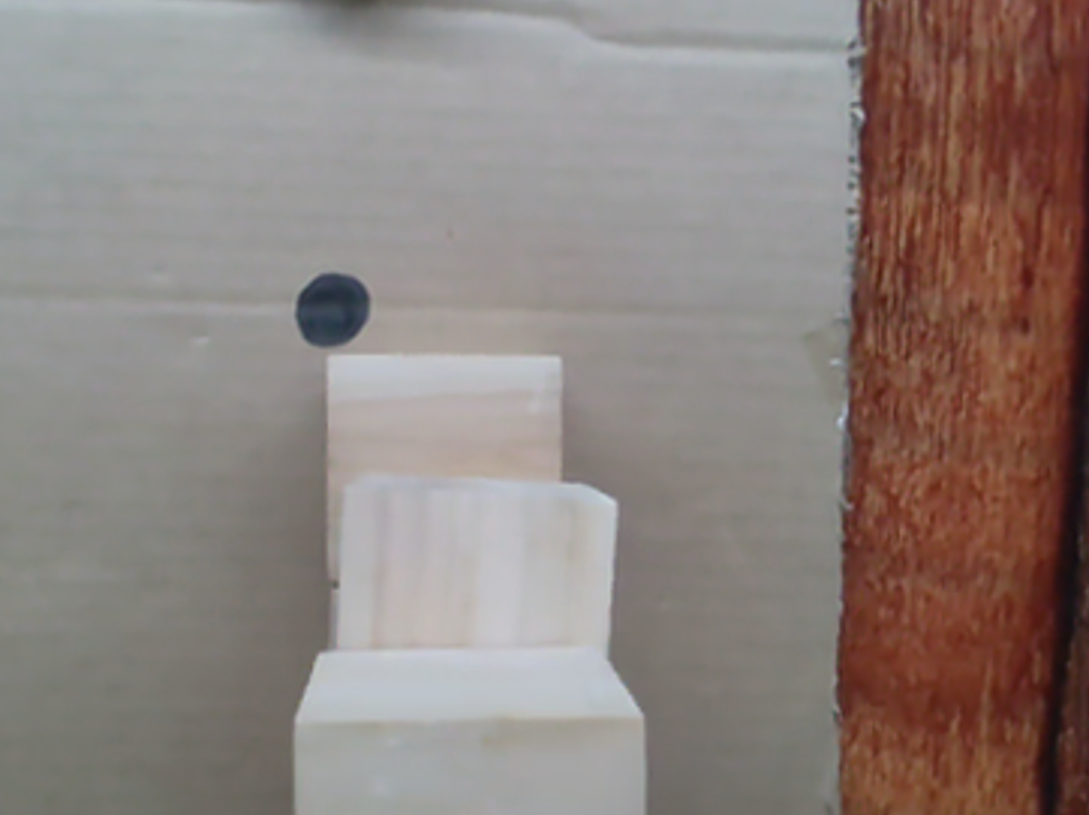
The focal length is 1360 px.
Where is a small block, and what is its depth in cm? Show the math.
Pixel: (455, 416)
Opposite edges: (329, 466), (561, 466)
Size in the image = 561 − 329 = 232 px
Physical size ≈ 5.9 cm
Depth = focal length × physical size ÷ size in the image = 1360 × 5.9 ÷ 232 = 34.6 cm
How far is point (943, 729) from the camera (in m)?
0.428
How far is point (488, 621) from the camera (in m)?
0.291
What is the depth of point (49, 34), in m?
0.393
